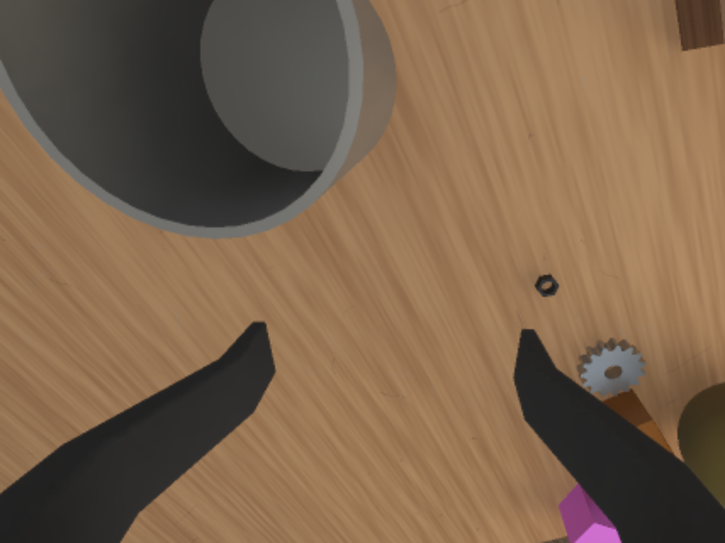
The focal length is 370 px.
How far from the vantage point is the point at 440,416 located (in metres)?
0.224

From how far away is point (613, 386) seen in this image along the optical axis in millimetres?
185

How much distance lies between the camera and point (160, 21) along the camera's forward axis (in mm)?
133

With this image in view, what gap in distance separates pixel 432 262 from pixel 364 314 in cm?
4.7

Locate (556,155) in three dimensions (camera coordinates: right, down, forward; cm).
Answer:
(8.5, -5.0, 15.0)

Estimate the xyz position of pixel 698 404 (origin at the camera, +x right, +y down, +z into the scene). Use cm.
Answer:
(17.4, 7.0, 16.7)

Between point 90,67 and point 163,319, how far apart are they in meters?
0.141

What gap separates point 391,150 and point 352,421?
164mm

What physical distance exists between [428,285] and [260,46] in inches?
4.89

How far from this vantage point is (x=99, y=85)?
11.6cm

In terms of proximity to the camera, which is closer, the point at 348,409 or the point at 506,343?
the point at 506,343

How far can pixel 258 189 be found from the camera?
0.139m

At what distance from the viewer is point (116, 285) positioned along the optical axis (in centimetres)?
21.9

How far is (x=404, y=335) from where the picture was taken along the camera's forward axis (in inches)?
7.98

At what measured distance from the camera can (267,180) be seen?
5.90 inches
